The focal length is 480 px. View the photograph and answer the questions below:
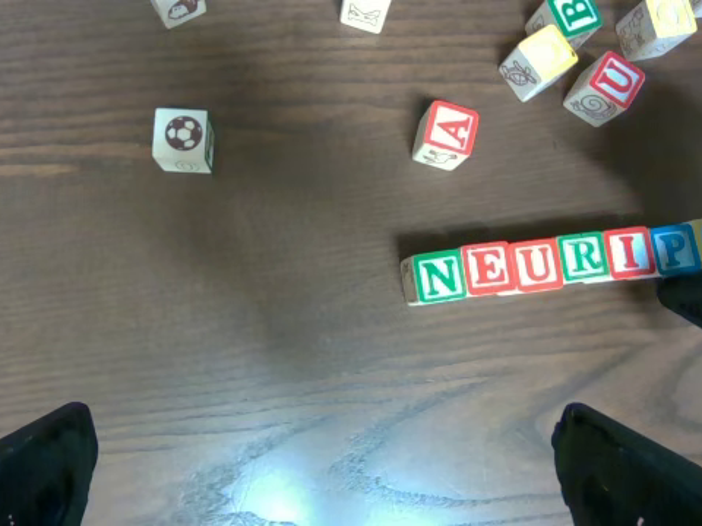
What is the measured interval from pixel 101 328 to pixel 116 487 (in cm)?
9.4

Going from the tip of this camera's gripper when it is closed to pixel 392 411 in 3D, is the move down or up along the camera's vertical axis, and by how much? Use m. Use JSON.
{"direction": "down", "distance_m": 0.058}

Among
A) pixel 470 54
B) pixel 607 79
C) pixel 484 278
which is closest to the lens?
pixel 484 278

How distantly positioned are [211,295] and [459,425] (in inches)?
6.90

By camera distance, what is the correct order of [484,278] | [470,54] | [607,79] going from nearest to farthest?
[484,278] < [607,79] < [470,54]

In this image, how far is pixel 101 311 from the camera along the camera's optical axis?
0.280 metres

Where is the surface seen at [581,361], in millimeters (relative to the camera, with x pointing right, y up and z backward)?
(149, -64, -317)

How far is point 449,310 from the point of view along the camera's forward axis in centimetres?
30.9

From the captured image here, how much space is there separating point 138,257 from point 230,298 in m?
0.062

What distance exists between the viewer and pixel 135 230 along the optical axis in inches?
11.33

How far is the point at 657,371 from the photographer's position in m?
0.324

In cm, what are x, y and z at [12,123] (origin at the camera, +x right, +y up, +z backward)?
(-21.4, 8.8, -28.5)

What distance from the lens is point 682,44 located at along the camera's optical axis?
0.356 meters

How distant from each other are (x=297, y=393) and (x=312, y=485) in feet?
0.182

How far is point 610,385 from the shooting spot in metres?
0.318

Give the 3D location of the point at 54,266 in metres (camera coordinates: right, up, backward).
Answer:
(-0.182, -0.002, -0.279)

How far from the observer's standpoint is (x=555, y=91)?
1.109 feet

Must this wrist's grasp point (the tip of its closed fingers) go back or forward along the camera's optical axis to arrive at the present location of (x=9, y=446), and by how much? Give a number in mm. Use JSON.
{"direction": "back", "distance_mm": 23}

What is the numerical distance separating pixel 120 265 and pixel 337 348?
14.3 cm

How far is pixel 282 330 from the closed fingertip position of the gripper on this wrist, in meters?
0.201

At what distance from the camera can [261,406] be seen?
0.938 feet

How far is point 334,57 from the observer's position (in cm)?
31.9

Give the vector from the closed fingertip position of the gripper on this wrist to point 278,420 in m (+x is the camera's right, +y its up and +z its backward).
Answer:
(-0.038, -0.062, -0.192)

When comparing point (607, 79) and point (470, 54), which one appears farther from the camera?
point (470, 54)

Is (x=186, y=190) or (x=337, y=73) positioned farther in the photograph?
(x=337, y=73)

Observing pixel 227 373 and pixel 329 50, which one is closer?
pixel 227 373

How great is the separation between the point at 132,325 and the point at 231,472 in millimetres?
107
